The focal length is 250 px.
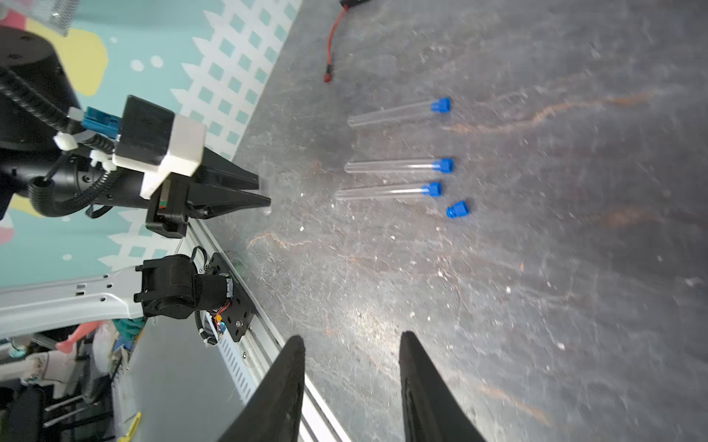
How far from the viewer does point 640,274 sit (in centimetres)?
19.3

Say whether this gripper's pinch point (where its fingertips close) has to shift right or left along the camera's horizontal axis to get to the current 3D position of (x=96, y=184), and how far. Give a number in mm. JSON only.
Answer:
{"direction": "left", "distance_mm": 231}

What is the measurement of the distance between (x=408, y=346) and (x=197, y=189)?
234 mm

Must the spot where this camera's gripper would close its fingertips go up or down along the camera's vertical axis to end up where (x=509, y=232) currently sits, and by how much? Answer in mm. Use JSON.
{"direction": "up", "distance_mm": 33}

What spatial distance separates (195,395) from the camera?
1.636 ft

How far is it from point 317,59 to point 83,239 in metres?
0.660

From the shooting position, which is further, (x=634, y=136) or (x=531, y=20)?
(x=531, y=20)

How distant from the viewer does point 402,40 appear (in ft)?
1.288

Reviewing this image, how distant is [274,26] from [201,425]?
0.880m

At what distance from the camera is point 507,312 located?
235 mm

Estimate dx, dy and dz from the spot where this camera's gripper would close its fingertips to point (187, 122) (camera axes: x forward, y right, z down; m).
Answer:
(0.085, -0.118, -0.113)

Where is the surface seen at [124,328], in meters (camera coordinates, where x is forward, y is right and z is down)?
(0.731, -0.663, 0.315)

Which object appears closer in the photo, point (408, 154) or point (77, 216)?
point (408, 154)

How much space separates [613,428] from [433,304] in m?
0.147

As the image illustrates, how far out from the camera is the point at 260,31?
25.92 inches

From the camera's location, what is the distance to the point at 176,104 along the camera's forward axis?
23.30 inches

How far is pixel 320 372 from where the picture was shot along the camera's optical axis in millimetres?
341

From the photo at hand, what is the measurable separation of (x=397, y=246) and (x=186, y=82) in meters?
0.621

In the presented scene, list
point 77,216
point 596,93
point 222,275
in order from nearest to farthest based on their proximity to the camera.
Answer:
point 596,93 < point 222,275 < point 77,216

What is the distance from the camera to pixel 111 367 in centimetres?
76.9

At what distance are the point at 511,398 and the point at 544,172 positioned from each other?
19.9 cm

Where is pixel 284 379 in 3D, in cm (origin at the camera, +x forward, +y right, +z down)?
(7.5, -1.9, 4.7)

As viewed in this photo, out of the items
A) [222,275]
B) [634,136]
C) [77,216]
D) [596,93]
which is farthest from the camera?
[77,216]

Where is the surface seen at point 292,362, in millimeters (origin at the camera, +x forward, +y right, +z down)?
(84, -19, 47)

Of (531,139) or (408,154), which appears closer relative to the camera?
(531,139)

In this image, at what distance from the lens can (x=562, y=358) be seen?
20.7 centimetres

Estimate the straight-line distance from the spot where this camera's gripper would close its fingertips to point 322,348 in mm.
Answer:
286
